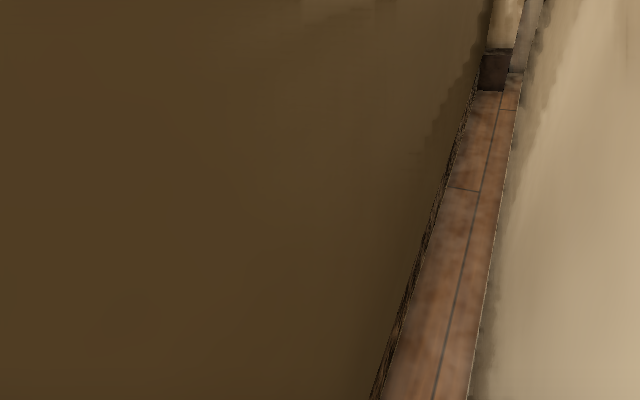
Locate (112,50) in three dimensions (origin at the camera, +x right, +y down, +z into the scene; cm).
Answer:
(-4.4, -3.2, 7.1)

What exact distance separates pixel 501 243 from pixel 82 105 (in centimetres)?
63.6

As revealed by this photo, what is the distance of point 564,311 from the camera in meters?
0.181

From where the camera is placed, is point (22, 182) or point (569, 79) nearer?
point (22, 182)

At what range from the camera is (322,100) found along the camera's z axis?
0.528ft

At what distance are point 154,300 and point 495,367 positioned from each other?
0.376 metres

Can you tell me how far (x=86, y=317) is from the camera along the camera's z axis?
79 millimetres

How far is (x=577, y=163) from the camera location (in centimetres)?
22.4

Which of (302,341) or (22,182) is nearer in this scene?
(22,182)

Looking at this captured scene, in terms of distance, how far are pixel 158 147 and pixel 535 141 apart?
19.72 inches

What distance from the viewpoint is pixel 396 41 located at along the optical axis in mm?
244

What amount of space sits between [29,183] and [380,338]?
453 millimetres

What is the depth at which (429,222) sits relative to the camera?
690mm

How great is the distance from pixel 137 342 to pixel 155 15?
0.278ft

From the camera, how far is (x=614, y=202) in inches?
5.88

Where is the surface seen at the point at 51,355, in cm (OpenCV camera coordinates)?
(-5.9, 3.4, 7.3)

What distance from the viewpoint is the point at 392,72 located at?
9.87 inches

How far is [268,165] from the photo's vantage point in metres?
0.132

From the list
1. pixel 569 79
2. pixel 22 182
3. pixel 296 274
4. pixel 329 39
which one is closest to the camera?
pixel 22 182

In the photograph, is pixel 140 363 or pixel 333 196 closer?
pixel 140 363

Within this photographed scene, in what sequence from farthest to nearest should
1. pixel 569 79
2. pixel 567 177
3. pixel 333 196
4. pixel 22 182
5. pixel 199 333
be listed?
pixel 569 79
pixel 567 177
pixel 333 196
pixel 199 333
pixel 22 182

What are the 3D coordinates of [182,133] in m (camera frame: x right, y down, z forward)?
(-0.038, -0.018, 0.092)

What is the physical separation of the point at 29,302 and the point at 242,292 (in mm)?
74
